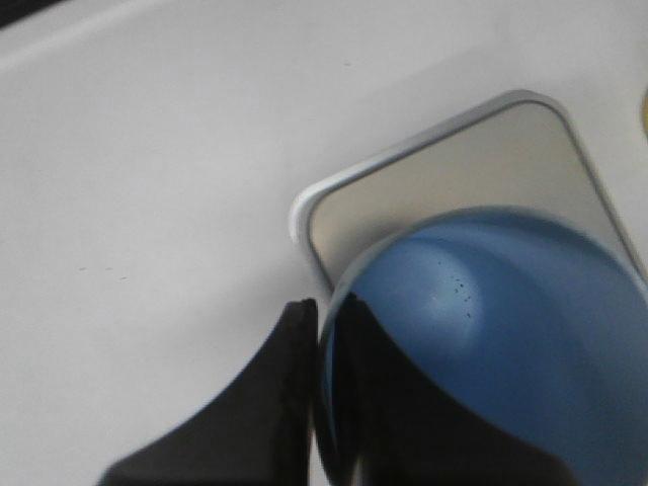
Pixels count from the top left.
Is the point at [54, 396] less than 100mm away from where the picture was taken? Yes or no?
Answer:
no
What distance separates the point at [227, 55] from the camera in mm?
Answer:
276
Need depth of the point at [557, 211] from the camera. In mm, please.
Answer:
236
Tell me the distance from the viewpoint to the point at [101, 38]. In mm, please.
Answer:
274
